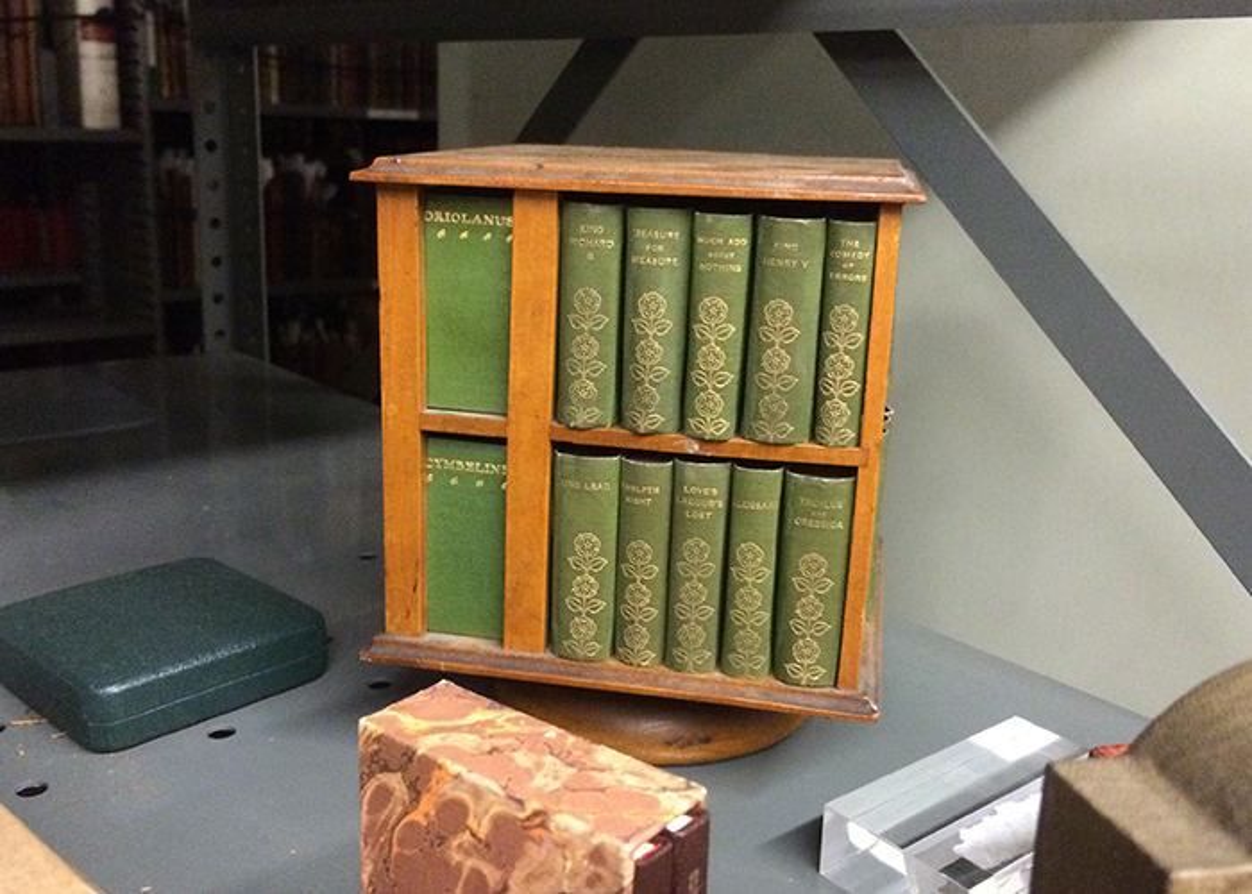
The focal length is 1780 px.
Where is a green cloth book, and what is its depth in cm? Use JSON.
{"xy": [716, 324], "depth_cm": 41.5}
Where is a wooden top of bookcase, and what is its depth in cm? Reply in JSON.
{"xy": [653, 172], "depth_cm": 40.8}
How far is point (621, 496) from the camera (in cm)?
43.0
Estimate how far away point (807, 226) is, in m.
0.40
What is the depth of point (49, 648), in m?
0.47
